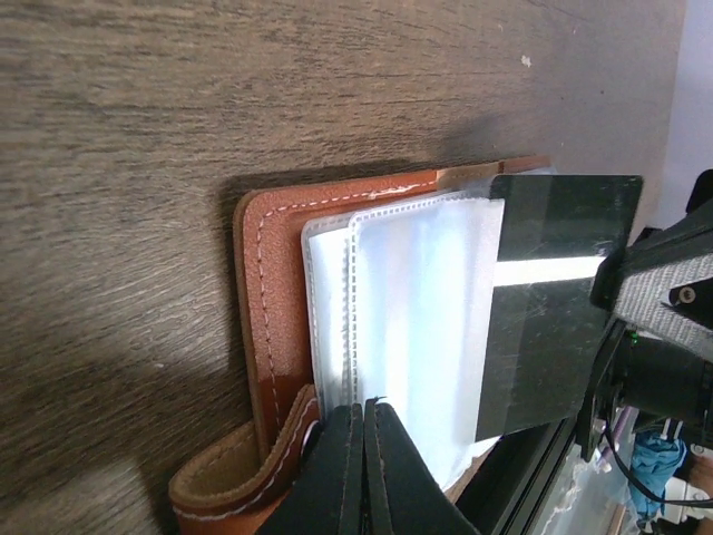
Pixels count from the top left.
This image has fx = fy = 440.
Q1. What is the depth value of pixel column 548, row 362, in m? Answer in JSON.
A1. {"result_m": 0.138}

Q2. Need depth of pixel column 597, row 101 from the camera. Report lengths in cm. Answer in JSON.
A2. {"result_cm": 24.6}

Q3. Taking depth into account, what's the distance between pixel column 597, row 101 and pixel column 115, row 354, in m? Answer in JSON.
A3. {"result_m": 0.273}

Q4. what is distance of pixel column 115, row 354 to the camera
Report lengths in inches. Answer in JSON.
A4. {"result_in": 2.4}

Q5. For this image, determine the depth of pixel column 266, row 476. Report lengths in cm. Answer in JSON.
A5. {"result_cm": 7.0}

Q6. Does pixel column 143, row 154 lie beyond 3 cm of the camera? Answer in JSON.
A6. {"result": true}

